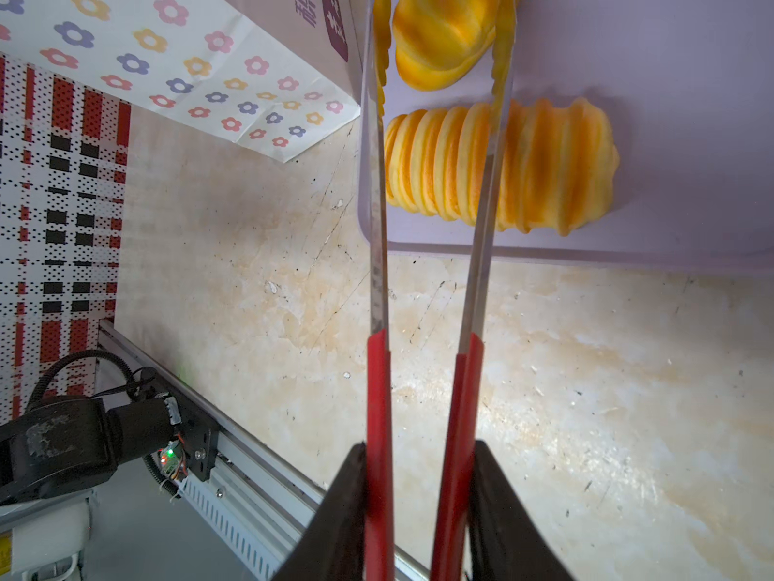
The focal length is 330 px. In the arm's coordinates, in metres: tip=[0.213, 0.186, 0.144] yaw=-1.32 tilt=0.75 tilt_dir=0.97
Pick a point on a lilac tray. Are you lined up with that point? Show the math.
Lilac tray: at (733, 89)
Spot straight below the gripper: (415, 469)
Offset right in the image: about 0.103 m
Offset up in the image: about 0.141 m
Image right, in the arm's axes = (cos(yaw), sin(yaw)) = (cos(-1.32), sin(-1.32)) = (0.248, -0.969)
Image up, in the arm's axes = (-sin(yaw), cos(yaw)) = (0.969, 0.248)
Move = offset right * image right + offset up * image up = 0.103 * (0.248, -0.969) + 0.141 * (0.969, 0.248) = (0.162, -0.065) m
Target = tip + move = (0.213, 0.186) + (0.162, -0.065) = (0.375, 0.121) m
Length of the move = sqrt(0.162^2 + (-0.065)^2) = 0.175 m
Lined up (within 0.02 m)? 0.175 >= 0.02, so no
